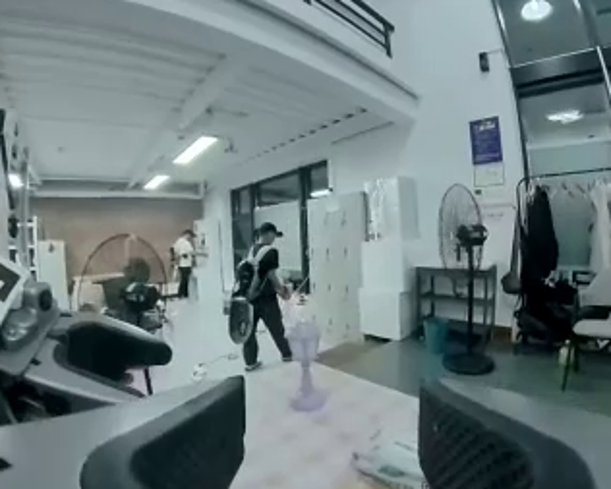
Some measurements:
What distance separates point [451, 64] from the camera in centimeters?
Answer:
264 cm
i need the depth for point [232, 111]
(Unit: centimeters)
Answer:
330 cm
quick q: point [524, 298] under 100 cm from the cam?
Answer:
no
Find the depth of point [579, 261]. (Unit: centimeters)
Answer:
211 cm
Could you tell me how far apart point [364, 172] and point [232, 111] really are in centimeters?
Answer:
180 cm
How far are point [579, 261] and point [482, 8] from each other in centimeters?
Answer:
281 cm
